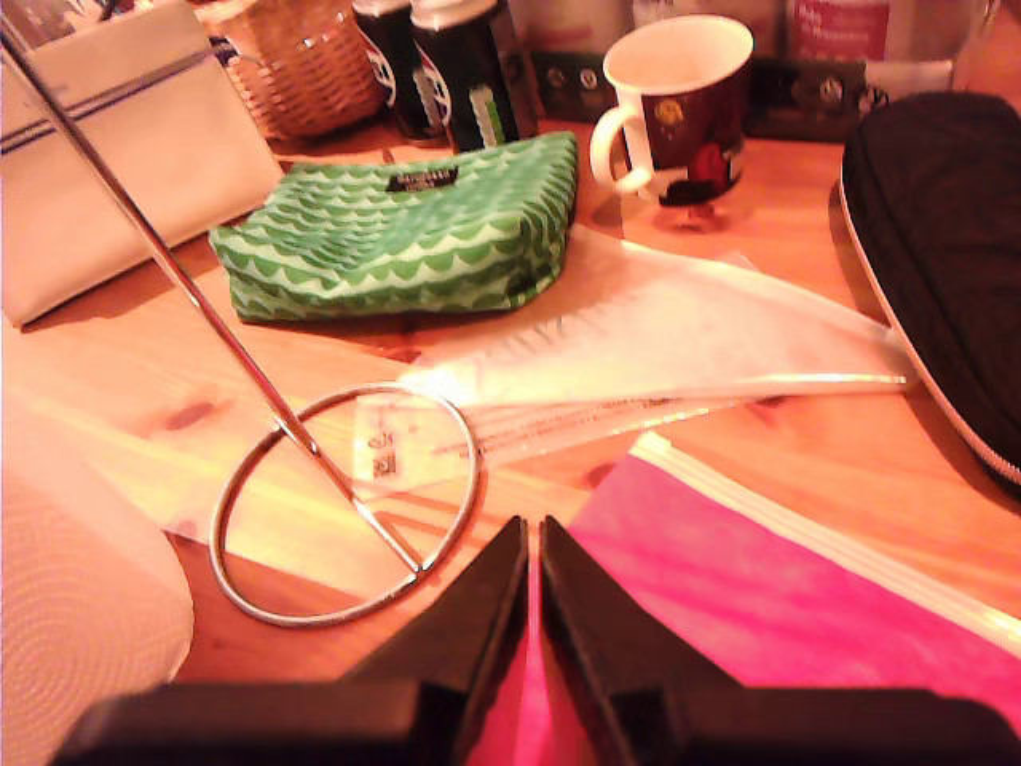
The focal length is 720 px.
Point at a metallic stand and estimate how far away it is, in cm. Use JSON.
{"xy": [289, 423], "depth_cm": 31.9}
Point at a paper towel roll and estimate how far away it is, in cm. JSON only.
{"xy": [98, 599], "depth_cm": 27.3}
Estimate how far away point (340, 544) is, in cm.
33.6
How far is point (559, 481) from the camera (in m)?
0.332
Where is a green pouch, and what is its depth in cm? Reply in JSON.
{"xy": [463, 232], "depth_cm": 38.7}
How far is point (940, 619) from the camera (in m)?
0.255
